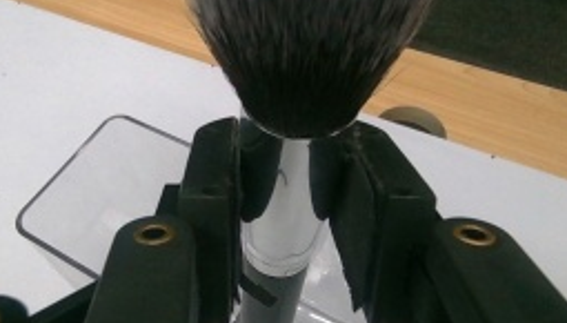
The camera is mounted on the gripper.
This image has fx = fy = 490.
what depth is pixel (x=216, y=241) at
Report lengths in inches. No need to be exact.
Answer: 3
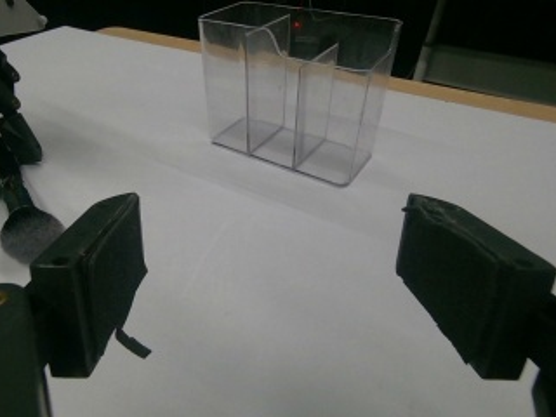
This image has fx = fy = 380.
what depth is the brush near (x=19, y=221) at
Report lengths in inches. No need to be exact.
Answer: 8
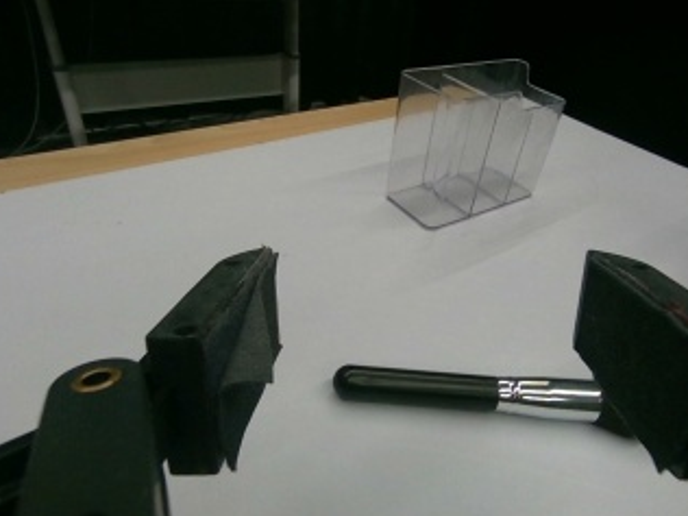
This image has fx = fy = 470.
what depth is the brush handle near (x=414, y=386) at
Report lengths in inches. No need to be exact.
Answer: 9
